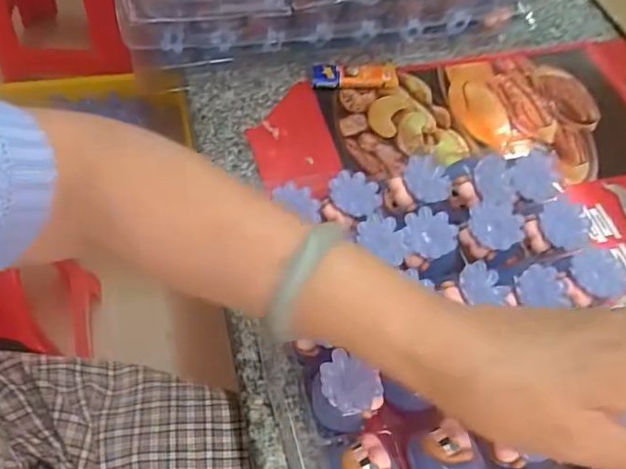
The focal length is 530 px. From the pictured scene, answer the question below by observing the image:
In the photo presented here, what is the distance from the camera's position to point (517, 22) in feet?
1.89

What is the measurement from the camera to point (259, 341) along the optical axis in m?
0.37

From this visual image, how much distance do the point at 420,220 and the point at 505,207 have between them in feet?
0.20

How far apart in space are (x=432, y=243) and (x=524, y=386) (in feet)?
0.55

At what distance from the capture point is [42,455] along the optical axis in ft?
1.11

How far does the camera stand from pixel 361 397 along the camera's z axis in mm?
296

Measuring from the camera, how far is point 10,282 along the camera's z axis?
2.602ft

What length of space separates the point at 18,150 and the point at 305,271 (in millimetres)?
144

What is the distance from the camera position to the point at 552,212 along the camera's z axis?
0.41 metres

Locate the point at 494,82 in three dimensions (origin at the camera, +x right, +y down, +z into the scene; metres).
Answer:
(0.168, -0.141, 0.556)

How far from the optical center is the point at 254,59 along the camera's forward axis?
0.52 m

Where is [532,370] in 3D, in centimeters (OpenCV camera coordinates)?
(8.4, 5.5, 21.9)

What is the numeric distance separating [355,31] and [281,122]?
11.4 centimetres

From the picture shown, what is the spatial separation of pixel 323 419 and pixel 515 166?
242 millimetres

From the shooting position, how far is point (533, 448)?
22.3 cm

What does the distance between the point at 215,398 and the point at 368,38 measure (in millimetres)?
362

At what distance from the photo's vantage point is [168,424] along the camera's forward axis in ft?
1.29

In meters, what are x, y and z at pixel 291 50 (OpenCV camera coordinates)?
(-0.025, -0.170, 0.522)
